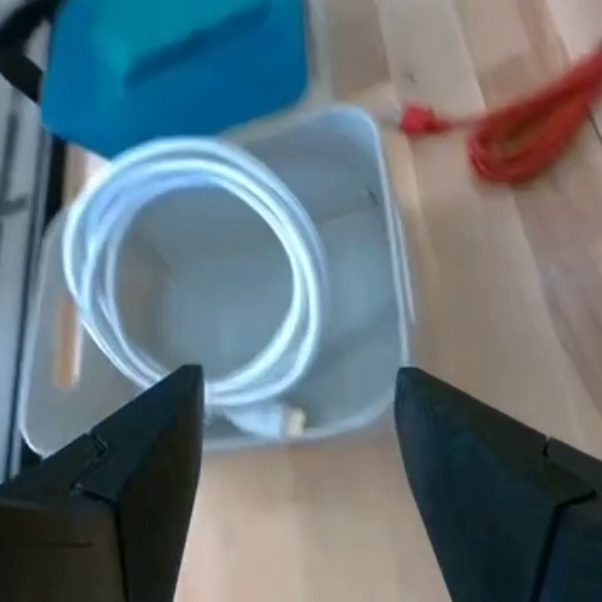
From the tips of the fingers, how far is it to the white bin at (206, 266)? 249 millimeters
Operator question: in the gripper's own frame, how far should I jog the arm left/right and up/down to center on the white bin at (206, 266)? 45 millimeters left / 40 millimeters down
